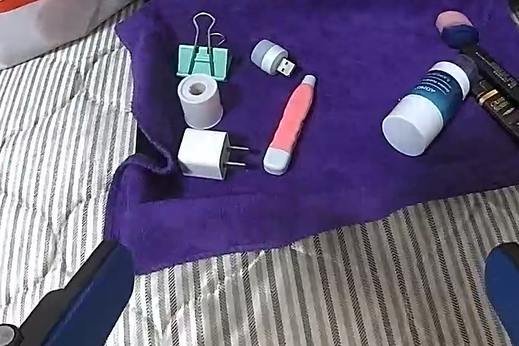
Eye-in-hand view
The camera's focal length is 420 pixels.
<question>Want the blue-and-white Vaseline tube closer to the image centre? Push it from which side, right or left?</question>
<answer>right</answer>
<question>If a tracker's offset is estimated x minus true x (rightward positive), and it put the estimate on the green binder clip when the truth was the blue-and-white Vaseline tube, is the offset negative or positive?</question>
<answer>negative</answer>
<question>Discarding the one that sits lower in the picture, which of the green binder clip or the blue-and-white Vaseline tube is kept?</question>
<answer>the green binder clip</answer>
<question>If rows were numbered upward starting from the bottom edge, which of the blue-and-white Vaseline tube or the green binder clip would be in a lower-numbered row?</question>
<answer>the blue-and-white Vaseline tube</answer>
